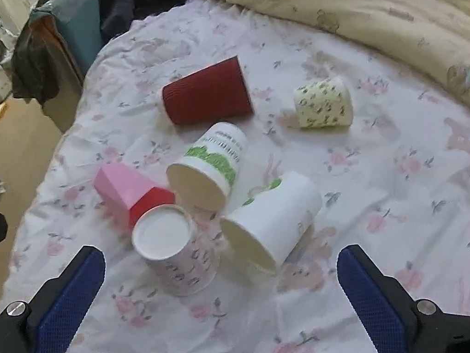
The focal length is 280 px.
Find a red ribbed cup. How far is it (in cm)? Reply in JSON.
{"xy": [207, 97], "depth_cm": 36.9}
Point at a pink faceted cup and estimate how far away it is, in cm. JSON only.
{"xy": [128, 190], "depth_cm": 28.4}
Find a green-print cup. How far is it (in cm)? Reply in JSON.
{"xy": [208, 165], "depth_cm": 27.9}
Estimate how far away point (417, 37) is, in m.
0.344
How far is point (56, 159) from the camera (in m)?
0.401
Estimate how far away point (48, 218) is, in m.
0.327
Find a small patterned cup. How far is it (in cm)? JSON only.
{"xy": [324, 104], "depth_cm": 32.8}
